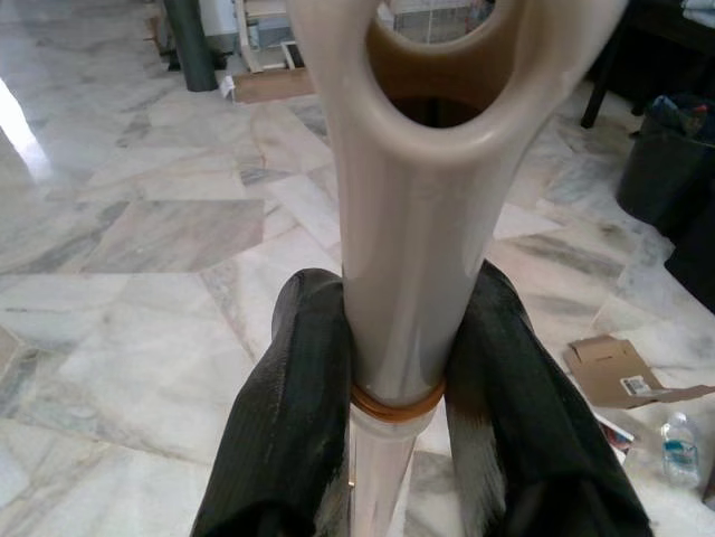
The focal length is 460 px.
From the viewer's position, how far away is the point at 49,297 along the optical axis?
1.067 m

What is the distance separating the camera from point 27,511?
0.744 meters

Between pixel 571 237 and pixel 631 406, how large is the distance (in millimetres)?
510

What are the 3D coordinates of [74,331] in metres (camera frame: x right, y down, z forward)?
(-0.636, 0.144, 0.996)

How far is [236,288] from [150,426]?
36.3cm

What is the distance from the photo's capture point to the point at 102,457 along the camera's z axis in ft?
2.642

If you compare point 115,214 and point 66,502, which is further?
point 115,214

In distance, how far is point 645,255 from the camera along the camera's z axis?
1198 millimetres

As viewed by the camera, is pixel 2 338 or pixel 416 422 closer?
pixel 416 422

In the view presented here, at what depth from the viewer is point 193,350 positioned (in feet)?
3.163

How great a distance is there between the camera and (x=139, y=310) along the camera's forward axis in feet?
3.410

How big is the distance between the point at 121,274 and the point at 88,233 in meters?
0.214

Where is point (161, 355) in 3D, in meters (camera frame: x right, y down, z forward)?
(-0.426, 0.187, 0.956)

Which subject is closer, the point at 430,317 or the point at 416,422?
the point at 430,317

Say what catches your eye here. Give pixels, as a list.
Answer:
- little water bottle (678, 446)

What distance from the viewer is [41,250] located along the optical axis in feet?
3.874

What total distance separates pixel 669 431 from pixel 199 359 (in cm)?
91.7

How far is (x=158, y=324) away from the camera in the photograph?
39.81 inches
